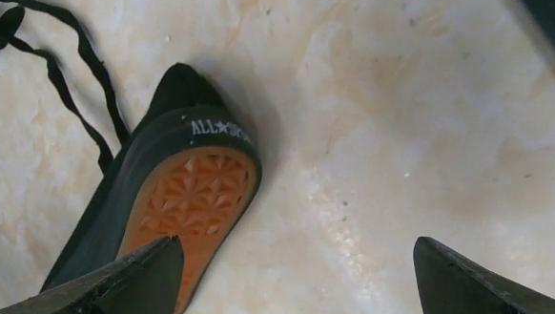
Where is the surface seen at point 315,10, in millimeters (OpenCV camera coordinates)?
(18, -70, 201)

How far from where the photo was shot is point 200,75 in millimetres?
245

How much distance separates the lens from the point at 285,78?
8.56 inches

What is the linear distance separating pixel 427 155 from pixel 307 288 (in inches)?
4.27

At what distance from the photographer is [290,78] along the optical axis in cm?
21.6

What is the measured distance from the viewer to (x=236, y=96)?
0.24 metres

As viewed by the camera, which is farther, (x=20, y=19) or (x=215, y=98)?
(x=20, y=19)

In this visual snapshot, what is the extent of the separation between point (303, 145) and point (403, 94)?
0.195ft

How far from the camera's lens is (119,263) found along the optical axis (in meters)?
0.11

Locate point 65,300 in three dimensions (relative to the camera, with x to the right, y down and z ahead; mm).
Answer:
(-44, 30, 87)

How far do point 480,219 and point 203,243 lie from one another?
147 millimetres

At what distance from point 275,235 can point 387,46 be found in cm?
12.3

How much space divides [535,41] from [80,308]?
0.17 metres

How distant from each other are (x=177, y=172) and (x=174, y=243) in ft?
0.19

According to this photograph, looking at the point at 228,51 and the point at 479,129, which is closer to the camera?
the point at 479,129

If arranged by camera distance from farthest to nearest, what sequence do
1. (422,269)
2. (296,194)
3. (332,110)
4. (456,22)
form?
1. (296,194)
2. (332,110)
3. (456,22)
4. (422,269)

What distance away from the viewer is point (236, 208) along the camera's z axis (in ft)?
0.75

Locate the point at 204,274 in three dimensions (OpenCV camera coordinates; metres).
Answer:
(-0.047, 0.077, 0.269)

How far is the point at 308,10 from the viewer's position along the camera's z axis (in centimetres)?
20.3

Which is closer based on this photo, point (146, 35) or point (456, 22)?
point (456, 22)

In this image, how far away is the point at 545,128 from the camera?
16.0 centimetres

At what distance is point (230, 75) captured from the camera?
0.23 m

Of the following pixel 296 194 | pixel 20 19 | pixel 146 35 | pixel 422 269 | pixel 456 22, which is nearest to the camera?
pixel 422 269
